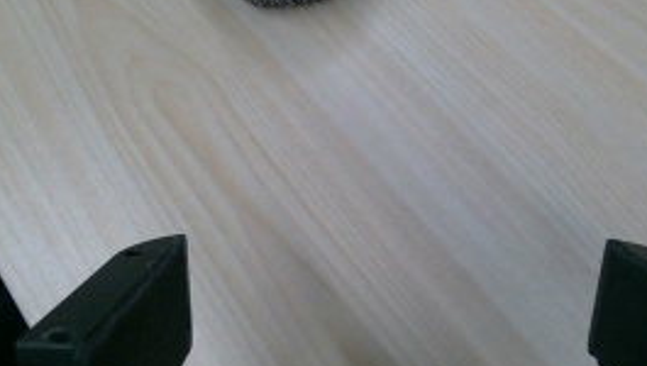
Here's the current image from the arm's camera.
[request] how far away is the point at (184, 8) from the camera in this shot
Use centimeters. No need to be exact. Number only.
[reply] 18
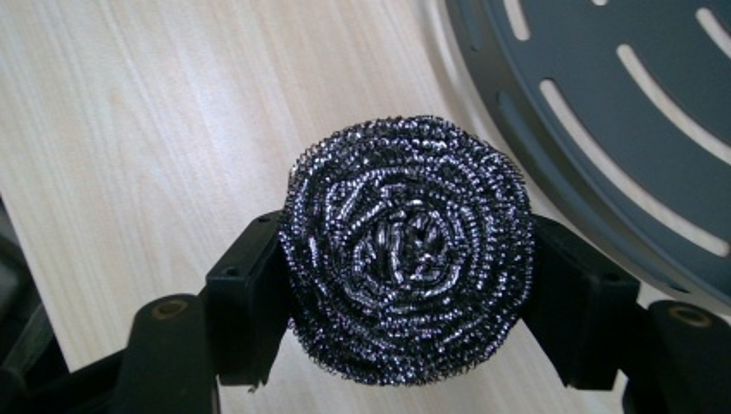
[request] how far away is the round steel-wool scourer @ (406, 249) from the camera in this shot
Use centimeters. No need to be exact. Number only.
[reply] 8
